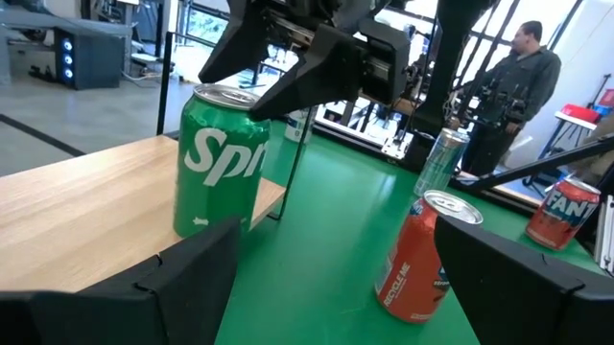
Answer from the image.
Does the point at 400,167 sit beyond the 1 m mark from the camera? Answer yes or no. no
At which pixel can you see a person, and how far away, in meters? 523,77, 2.38 m
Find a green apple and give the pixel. not found
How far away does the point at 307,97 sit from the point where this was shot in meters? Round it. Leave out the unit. 0.23
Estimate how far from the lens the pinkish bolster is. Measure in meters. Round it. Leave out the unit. not found
